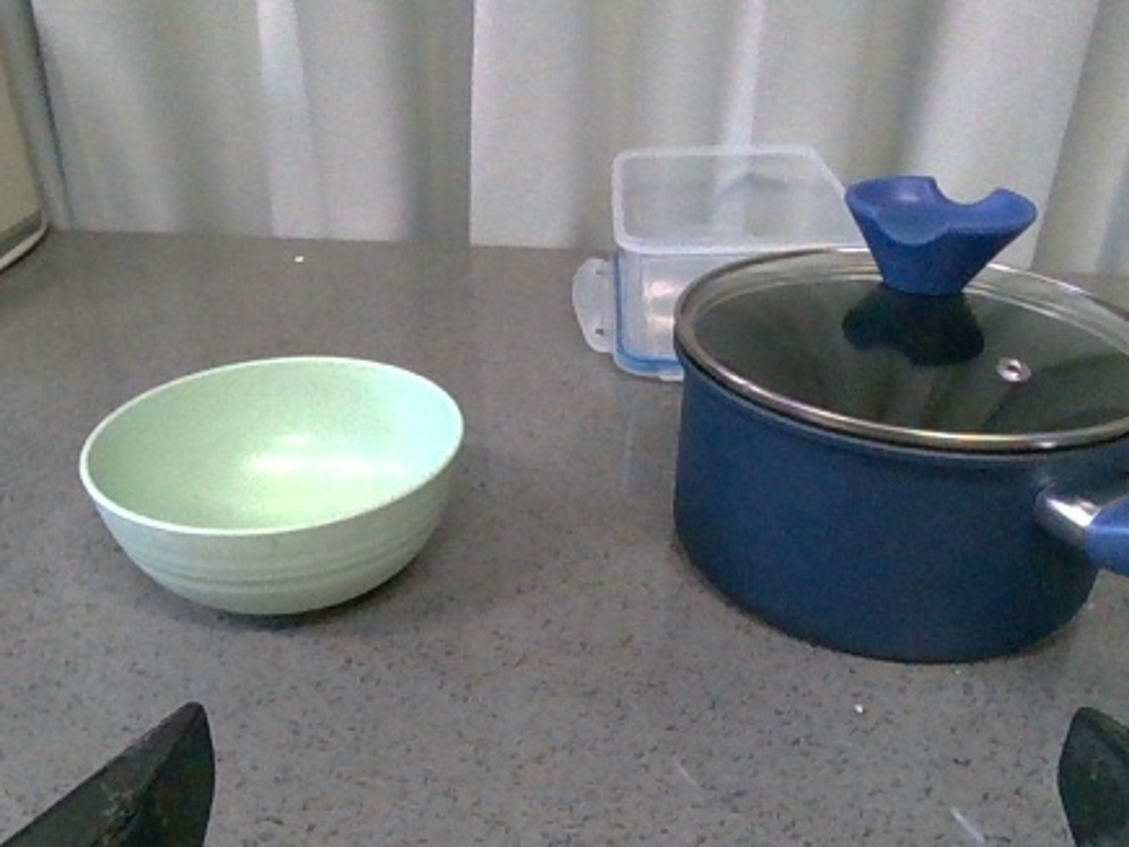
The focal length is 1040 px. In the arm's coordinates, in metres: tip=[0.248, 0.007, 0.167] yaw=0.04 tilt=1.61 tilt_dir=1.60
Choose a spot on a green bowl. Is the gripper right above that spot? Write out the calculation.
Green bowl: pixel (268, 488)
Where the gripper would land: below the picture
Gap right in the picture ≈ -0.117 m
Gap up in the picture ≈ 0.292 m
Picture right, in the arm's axes = (cos(yaw), sin(yaw)) = (cos(0.04), sin(0.04)) = (0.999, 0.040)
Picture up, in the arm's axes = (-sin(yaw), cos(yaw)) = (-0.040, 0.999)
Move = gap right × picture right + gap up × picture up = -0.117 × (0.999, 0.040) + 0.292 × (-0.040, 0.999) = (-0.129, 0.287) m
Goal = tip + move = (0.248, 0.007) + (-0.129, 0.287) = (0.119, 0.294) m
Distance to move = √((-0.129)² + 0.287²) = 0.315 m
Lined up (within 0.02 m)? 0.315 ≥ 0.02, so no
